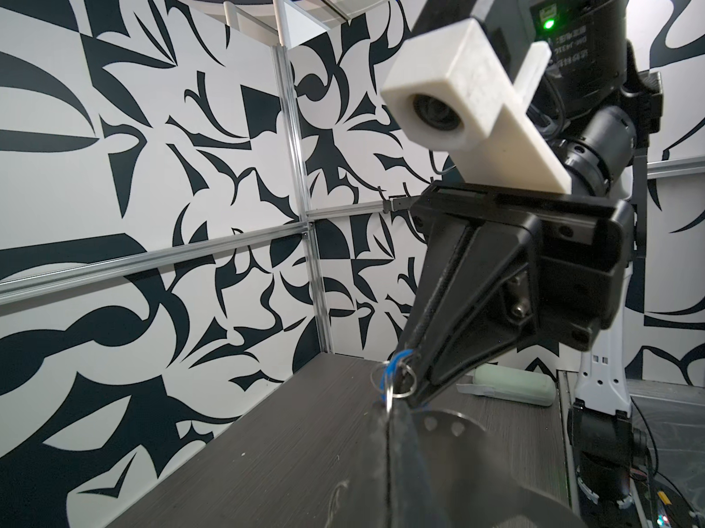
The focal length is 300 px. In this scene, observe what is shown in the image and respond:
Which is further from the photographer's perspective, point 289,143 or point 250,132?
point 289,143

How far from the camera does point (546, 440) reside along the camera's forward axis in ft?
1.702

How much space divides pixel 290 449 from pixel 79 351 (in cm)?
41.8

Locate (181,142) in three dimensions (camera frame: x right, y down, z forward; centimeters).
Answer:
(-38.3, -26.1, 71.3)

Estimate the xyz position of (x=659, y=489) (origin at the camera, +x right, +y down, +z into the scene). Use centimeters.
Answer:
(45.9, 31.6, 40.1)

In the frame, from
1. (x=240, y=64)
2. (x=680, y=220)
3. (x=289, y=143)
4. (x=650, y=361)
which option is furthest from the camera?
(x=289, y=143)

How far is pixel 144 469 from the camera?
25.88 inches

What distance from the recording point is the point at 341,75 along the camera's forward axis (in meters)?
0.856

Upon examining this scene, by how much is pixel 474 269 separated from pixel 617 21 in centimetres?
13.2

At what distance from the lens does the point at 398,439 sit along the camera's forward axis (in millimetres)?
75

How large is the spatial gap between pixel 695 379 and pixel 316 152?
1.090 metres

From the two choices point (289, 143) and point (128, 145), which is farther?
point (289, 143)

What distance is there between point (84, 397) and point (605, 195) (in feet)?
2.596

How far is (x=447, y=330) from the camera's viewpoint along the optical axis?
117 mm

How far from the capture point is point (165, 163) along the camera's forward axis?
68.7 centimetres

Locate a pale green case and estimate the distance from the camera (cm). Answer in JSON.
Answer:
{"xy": [515, 385], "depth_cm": 63.3}

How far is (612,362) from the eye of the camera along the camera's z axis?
0.373m

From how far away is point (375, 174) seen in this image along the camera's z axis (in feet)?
2.812
